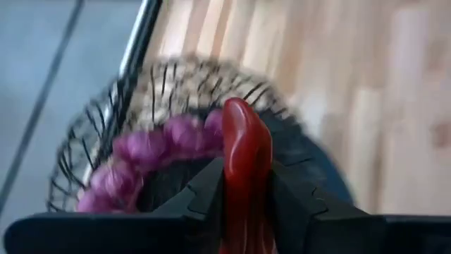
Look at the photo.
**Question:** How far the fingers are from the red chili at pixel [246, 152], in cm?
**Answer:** 3.0

